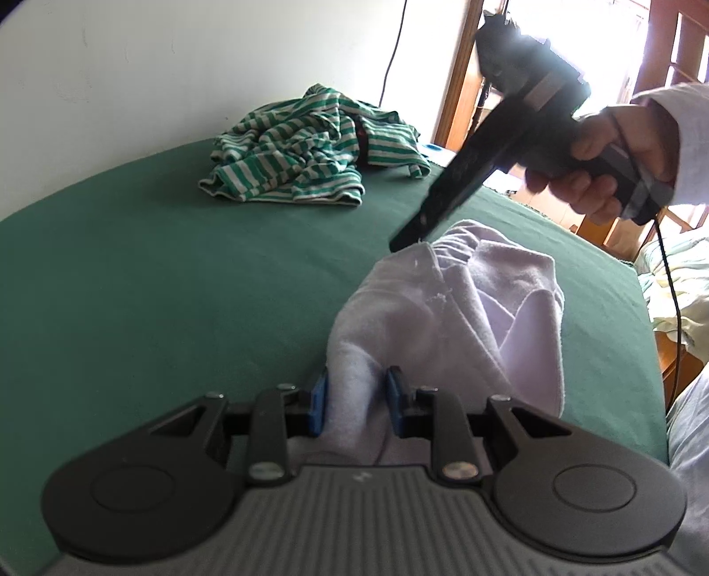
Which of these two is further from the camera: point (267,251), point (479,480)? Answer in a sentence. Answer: In this photo, of point (267,251) and point (479,480), the more distant one is point (267,251).
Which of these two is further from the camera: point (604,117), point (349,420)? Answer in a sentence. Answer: In this photo, of point (604,117) and point (349,420), the more distant one is point (604,117).
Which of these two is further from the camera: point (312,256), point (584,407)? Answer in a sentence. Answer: In this photo, of point (312,256) and point (584,407), the more distant one is point (312,256).
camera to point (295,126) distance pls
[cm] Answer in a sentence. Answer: The camera's distance to point (295,126) comes out to 43.6 cm.
